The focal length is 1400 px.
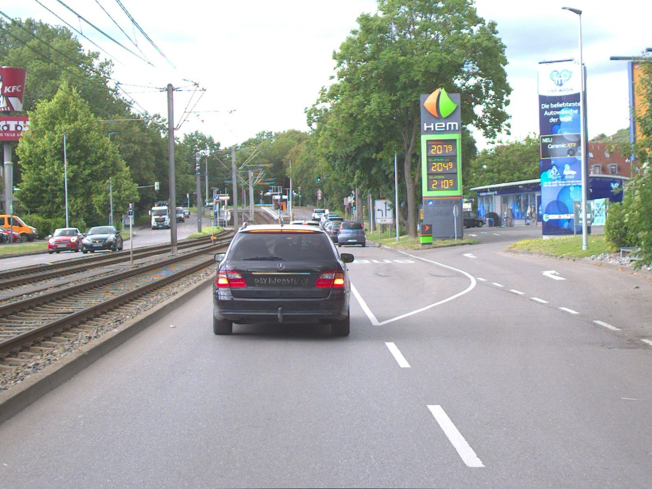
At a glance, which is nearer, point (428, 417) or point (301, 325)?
point (428, 417)

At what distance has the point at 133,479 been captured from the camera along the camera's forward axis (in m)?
8.22

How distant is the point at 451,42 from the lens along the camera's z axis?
74.3 meters

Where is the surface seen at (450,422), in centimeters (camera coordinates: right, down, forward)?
(94, 135, 1062)

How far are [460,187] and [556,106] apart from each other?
13.1 m

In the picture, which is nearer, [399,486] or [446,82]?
[399,486]

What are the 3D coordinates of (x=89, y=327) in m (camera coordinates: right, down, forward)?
(-3.18, 1.11, 18.81)

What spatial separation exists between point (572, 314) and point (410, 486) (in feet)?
49.6

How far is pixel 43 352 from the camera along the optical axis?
15294 mm

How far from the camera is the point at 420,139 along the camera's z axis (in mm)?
76667

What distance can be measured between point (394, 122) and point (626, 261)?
37.3 meters

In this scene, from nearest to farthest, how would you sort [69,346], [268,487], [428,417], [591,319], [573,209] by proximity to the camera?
[268,487], [428,417], [69,346], [591,319], [573,209]

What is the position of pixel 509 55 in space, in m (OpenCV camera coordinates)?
(9.75, -9.99, 74.30)

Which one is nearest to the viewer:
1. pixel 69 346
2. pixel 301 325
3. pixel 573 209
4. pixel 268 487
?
pixel 268 487

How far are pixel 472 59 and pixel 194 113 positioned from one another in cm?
1764

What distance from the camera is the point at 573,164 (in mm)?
59210

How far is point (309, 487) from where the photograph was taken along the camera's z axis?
800 cm

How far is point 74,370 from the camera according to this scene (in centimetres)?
1307

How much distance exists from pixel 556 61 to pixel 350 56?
17109 millimetres

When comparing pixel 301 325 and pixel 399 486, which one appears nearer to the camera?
pixel 399 486

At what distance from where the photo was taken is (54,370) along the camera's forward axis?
13.0 metres

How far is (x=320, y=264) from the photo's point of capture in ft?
55.5

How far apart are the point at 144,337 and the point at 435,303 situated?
8.67 m
